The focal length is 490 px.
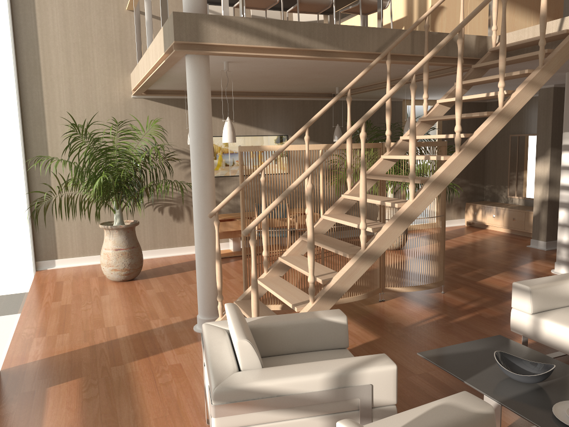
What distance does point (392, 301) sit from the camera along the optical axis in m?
5.15

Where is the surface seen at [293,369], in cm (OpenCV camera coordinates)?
(4, 74, 235)

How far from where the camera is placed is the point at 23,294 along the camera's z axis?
18.0 ft

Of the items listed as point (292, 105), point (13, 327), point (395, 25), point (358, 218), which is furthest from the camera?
point (292, 105)

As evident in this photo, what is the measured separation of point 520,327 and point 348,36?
9.31 ft

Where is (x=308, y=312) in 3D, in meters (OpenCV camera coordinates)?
(0.15, 0.63, 3.15)

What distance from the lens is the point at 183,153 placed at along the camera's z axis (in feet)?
24.5

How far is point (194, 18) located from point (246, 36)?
448mm

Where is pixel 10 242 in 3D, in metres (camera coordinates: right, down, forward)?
(-2.70, 0.29, 4.86)

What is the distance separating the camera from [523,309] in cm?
365

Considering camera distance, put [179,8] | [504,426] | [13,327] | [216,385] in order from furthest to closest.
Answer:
1. [179,8]
2. [13,327]
3. [504,426]
4. [216,385]

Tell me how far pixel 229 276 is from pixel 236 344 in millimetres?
3961

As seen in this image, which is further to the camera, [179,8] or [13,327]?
[179,8]

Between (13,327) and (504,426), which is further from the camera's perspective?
(13,327)

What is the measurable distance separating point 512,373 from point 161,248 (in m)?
5.75

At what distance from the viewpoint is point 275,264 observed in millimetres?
4324

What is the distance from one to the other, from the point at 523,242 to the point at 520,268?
1.82 meters

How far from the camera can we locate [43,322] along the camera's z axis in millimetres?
4776

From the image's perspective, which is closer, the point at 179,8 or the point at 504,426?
the point at 504,426

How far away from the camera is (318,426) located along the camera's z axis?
232 cm

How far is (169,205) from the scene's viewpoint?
748cm

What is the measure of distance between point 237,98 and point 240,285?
3206 mm

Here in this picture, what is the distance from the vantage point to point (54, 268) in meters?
6.92
